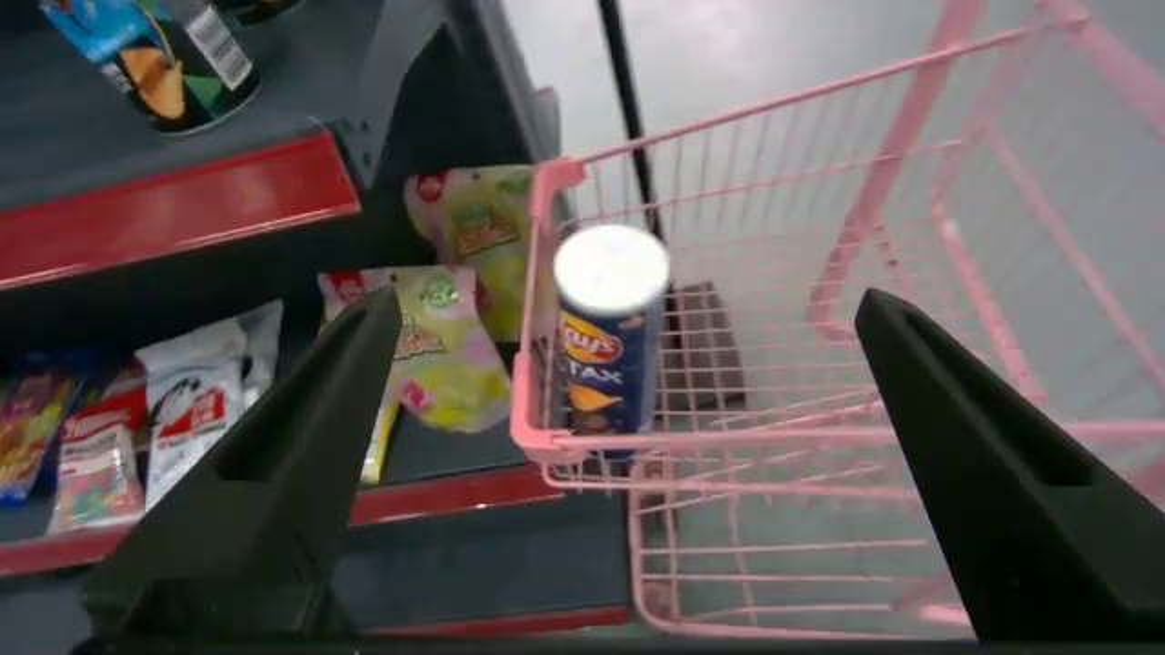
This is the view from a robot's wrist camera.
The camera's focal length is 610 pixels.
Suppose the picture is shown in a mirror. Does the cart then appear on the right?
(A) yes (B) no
B
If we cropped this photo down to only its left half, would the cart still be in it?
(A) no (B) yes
A
